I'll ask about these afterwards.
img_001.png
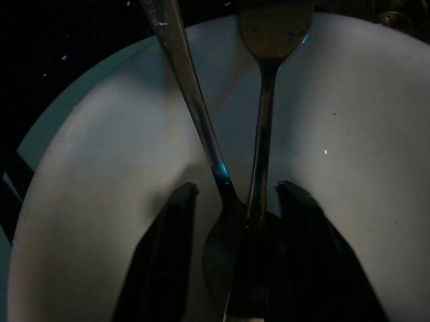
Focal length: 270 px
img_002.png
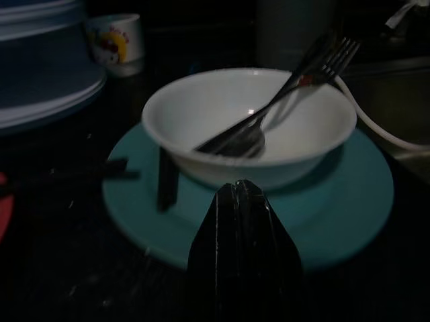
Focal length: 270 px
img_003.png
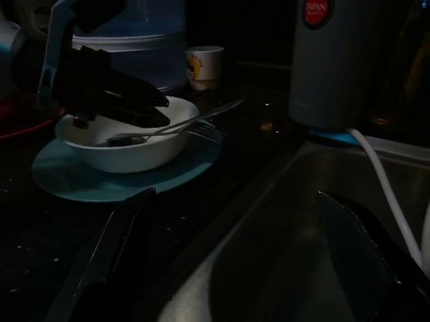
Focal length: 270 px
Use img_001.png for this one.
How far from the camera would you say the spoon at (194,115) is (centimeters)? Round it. 9
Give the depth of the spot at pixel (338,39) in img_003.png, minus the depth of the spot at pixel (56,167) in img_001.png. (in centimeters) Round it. 23
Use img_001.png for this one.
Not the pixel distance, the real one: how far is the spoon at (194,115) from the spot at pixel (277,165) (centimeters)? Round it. 5
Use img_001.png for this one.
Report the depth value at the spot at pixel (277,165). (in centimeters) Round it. 12
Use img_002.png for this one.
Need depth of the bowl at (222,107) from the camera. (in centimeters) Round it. 26
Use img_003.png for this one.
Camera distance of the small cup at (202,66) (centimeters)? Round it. 56
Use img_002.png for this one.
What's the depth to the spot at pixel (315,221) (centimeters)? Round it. 18
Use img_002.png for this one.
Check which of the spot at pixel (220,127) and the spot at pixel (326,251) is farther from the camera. spot at pixel (220,127)
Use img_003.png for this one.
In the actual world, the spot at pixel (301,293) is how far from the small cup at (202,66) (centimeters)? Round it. 45
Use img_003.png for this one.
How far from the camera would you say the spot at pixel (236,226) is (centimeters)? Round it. 27
